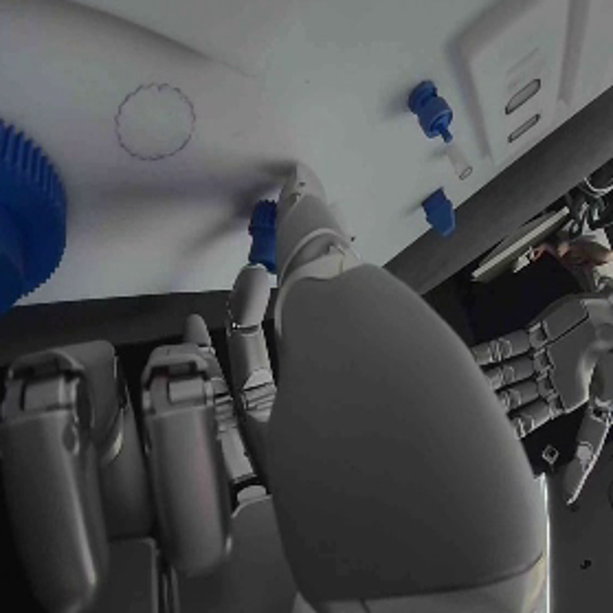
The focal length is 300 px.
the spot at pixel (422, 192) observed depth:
193 mm
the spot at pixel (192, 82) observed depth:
70 mm
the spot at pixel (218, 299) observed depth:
195 mm
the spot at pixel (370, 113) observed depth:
110 mm
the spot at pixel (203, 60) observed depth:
66 mm
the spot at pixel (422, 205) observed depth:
208 mm
